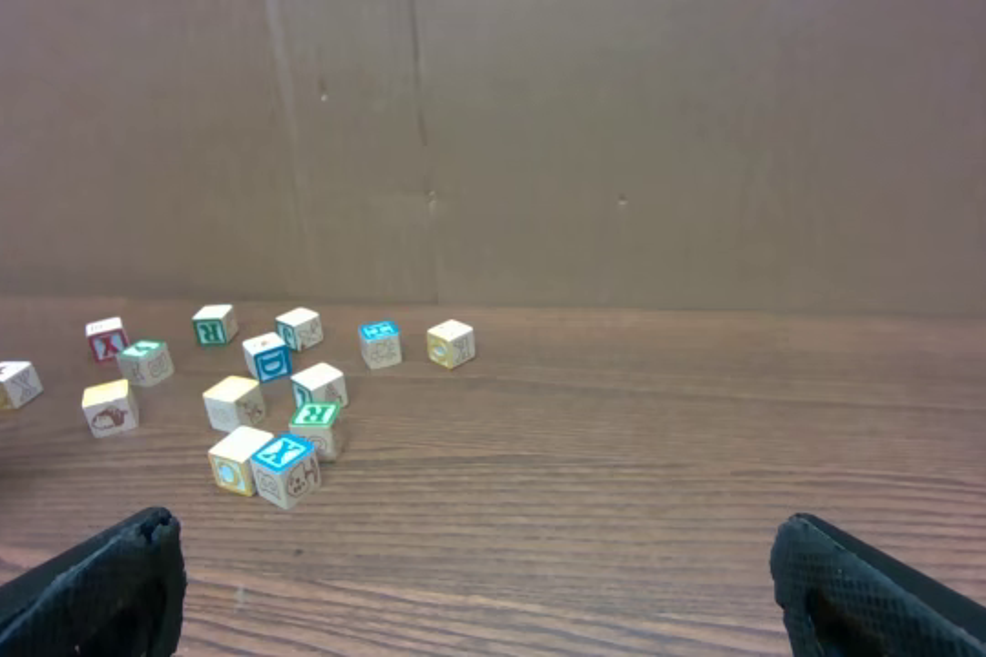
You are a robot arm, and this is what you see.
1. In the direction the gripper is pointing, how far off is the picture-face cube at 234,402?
Around 0.298 meters
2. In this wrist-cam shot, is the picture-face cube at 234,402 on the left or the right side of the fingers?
Left
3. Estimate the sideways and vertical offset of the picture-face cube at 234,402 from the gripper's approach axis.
Left by 0.190 meters, then down by 0.160 meters
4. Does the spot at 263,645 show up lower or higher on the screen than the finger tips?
Lower
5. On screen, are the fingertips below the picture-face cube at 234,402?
Yes
